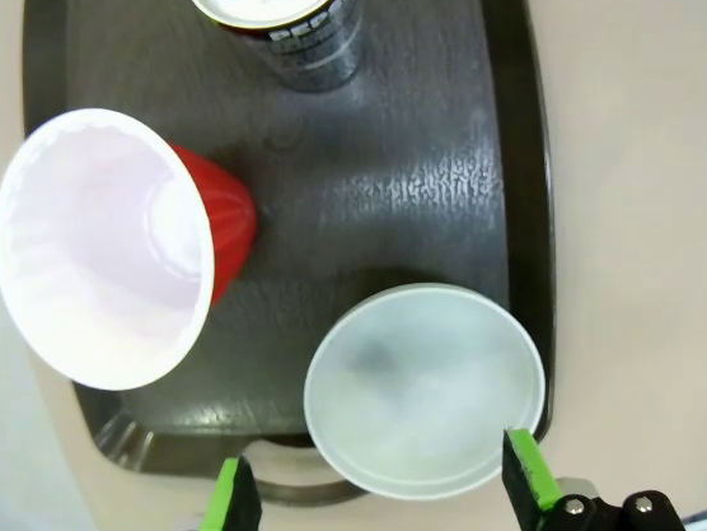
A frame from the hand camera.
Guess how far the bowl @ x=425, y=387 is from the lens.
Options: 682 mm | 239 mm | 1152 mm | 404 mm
239 mm
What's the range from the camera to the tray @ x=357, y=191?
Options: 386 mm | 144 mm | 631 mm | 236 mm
236 mm
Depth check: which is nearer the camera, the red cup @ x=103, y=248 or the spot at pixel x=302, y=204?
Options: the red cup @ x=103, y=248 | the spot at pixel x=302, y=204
the red cup @ x=103, y=248
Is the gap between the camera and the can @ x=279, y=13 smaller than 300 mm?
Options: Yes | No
Yes
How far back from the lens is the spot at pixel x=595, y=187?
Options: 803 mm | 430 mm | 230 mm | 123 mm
230 mm
